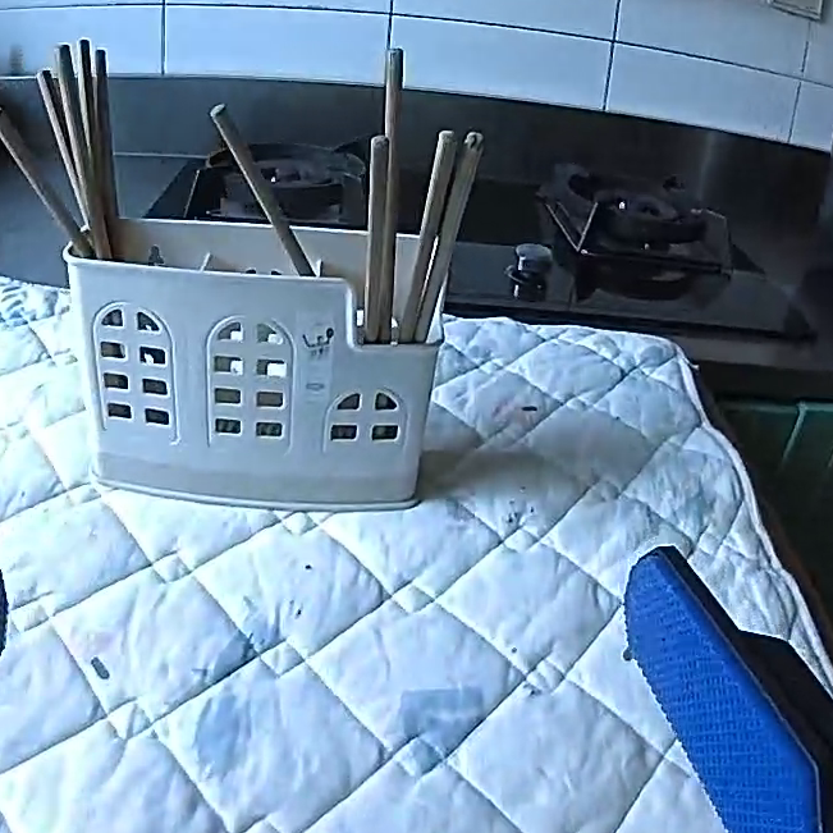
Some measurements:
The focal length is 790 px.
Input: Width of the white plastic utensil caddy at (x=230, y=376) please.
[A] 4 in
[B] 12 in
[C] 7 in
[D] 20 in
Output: C
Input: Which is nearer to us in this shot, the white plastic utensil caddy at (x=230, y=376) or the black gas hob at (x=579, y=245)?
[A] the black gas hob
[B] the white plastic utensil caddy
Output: B
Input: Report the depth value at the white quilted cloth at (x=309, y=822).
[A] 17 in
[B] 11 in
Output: B
